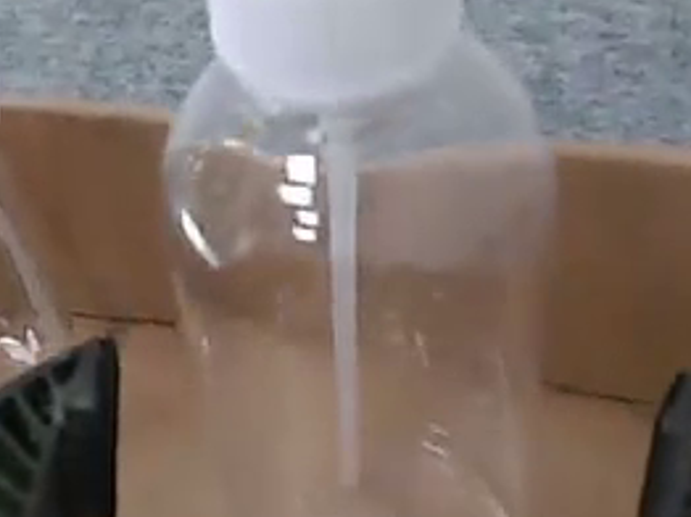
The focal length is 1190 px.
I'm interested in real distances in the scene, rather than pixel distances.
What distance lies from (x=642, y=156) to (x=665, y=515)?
0.234 ft

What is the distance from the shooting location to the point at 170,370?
222mm

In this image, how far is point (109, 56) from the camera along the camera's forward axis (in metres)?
0.295

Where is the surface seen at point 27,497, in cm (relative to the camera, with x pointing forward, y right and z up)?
(9.7, -2.6, -1.9)

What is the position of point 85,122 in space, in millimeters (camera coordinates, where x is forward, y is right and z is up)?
(192, -43, 22)

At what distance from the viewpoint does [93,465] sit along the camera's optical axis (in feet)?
0.367

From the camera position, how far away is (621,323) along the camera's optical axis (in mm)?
195

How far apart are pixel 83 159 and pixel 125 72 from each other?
9.8 cm

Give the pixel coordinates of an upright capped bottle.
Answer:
[349, 164]

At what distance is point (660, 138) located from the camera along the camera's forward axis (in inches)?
10.21

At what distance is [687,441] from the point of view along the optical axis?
0.388 ft

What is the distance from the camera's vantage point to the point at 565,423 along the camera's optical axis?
208 millimetres

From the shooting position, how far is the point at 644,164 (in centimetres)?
17.1
